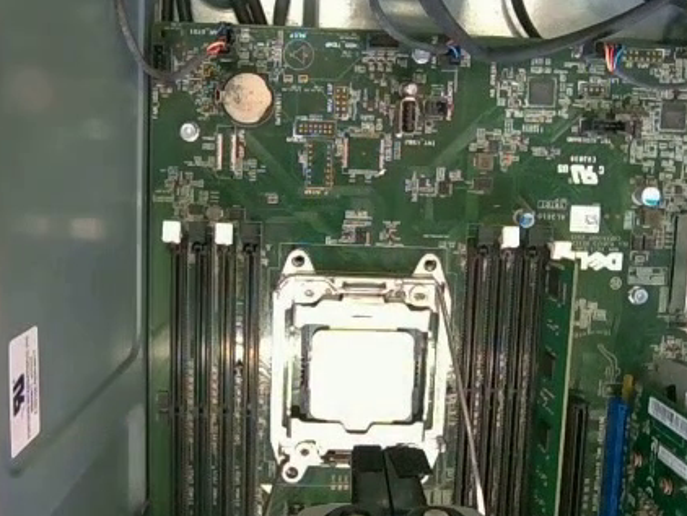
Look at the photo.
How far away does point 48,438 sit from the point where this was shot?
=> 18.6 cm
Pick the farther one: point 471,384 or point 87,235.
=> point 471,384
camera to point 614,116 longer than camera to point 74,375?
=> yes
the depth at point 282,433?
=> 28.6 cm
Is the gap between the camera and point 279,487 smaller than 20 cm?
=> no
